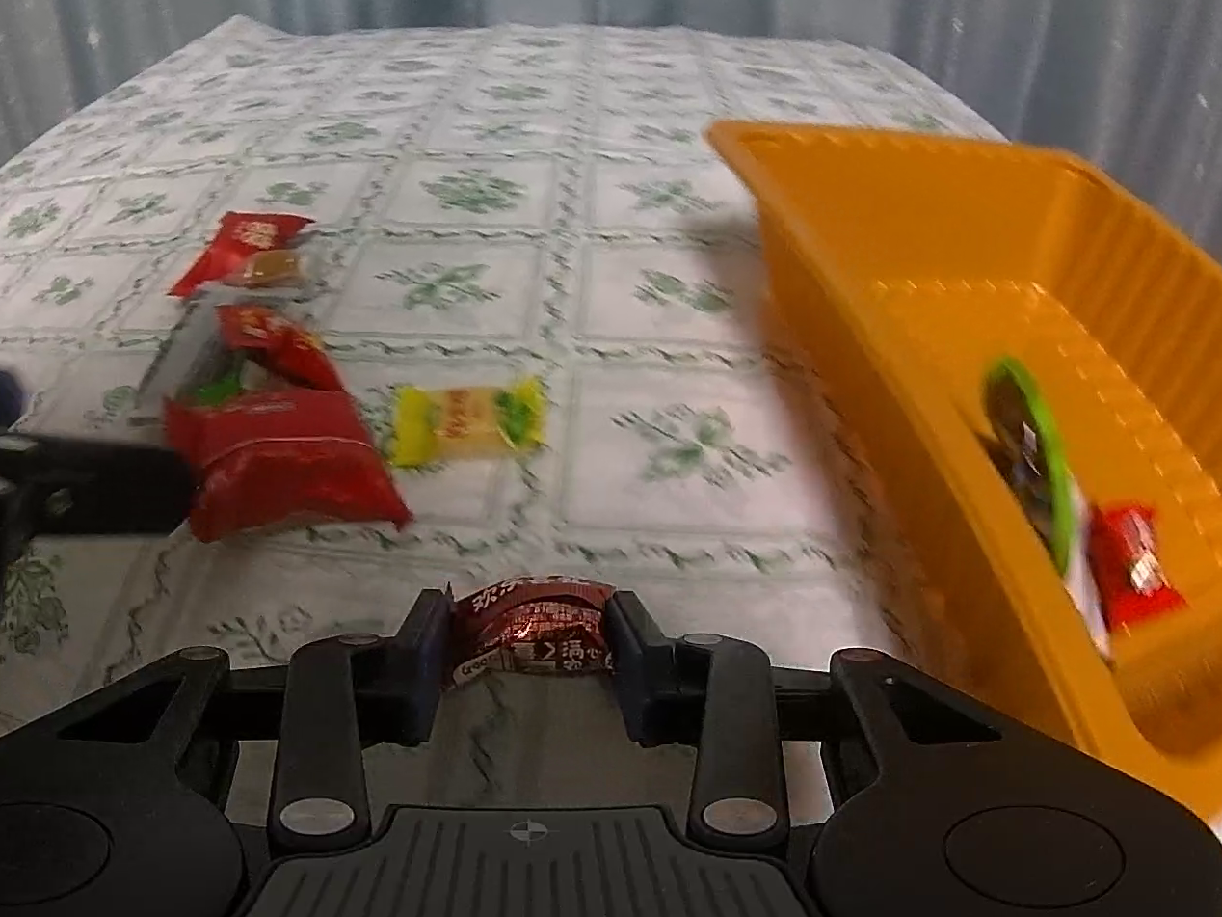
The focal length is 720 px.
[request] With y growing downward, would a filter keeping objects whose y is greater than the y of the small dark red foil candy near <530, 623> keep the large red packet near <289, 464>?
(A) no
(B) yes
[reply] A
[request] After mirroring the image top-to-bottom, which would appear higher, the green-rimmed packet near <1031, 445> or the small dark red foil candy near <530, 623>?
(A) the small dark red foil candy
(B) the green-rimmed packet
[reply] A
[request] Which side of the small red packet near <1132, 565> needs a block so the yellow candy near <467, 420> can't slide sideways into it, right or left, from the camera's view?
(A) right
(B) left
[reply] B
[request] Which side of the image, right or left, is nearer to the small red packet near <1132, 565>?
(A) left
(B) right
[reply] B
